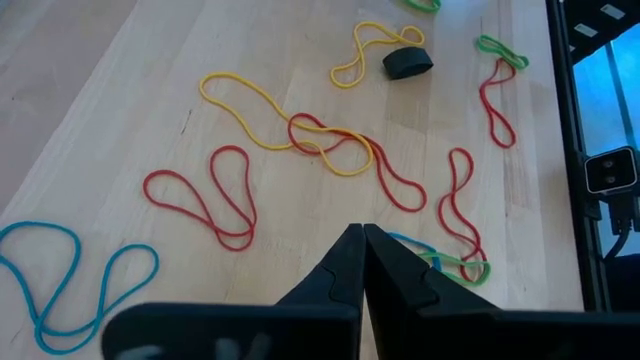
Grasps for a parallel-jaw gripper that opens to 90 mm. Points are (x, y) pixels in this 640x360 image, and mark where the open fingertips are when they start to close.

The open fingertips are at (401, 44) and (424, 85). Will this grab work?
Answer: Yes

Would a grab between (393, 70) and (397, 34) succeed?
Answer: No

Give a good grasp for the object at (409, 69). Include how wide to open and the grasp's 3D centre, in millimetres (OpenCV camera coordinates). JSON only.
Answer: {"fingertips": [[394, 48], [416, 83]], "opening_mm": 45, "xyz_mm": [85, -122, 334]}

